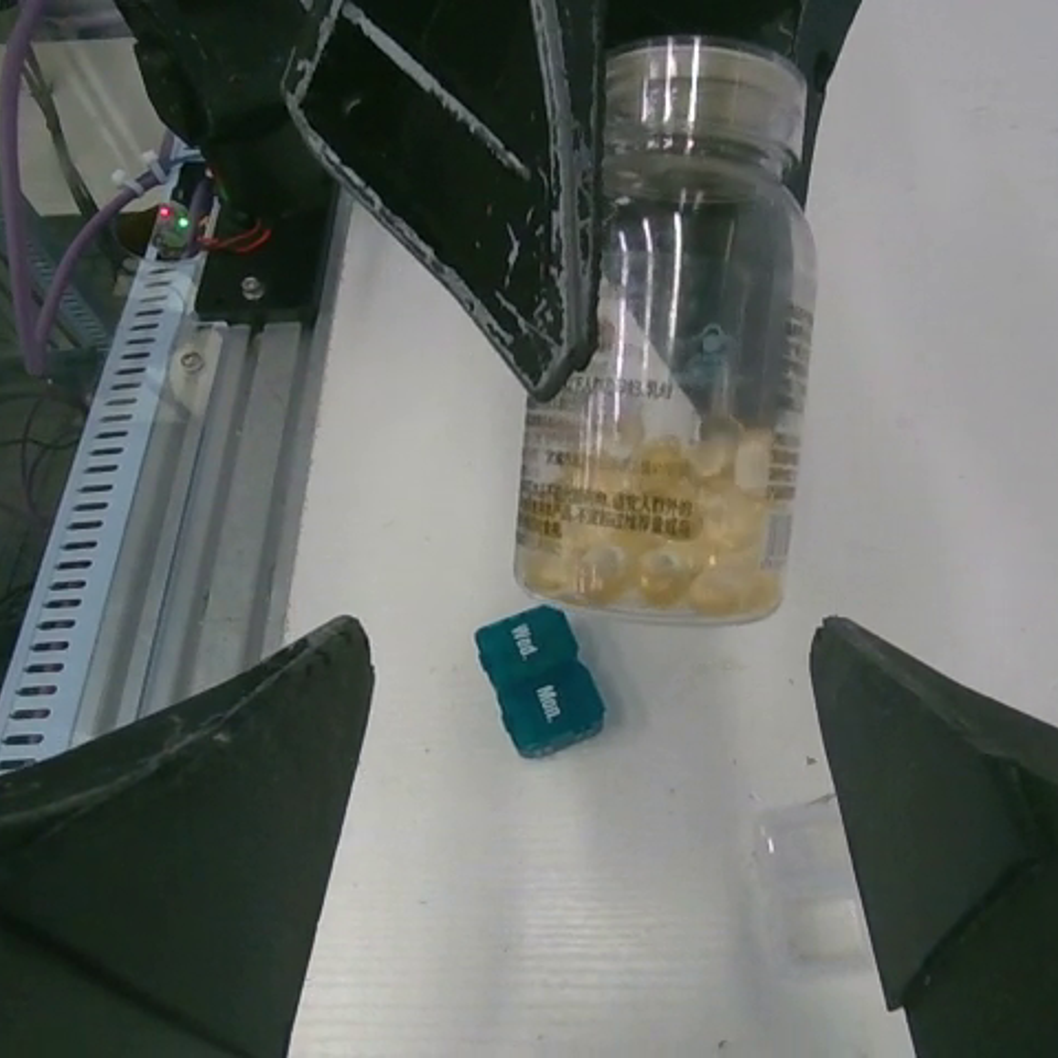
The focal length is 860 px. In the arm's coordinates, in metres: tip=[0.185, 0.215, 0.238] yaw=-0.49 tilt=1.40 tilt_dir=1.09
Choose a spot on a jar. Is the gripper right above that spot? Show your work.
Jar: at (657, 472)
Where the gripper would land: (592, 636)
Gap right in the picture ~ 0.012 m
Gap up in the picture ~ 0.019 m
Picture right, in the arm's axes = (cos(yaw), sin(yaw)) = (cos(-0.49), sin(-0.49)) = (0.882, -0.471)
Picture up, in the arm's axes = (-sin(yaw), cos(yaw)) = (0.471, 0.882)
Move = gap right * picture right + gap up * picture up = 0.012 * (0.882, -0.471) + 0.019 * (0.471, 0.882) = (0.020, 0.011) m
Goal = tip + move = (0.185, 0.215) + (0.020, 0.011) = (0.205, 0.226) m
Length of the move = sqrt(0.020**2 + 0.011**2) = 0.023 m
Lined up (within 0.02 m)? 0.023 >= 0.02, so no
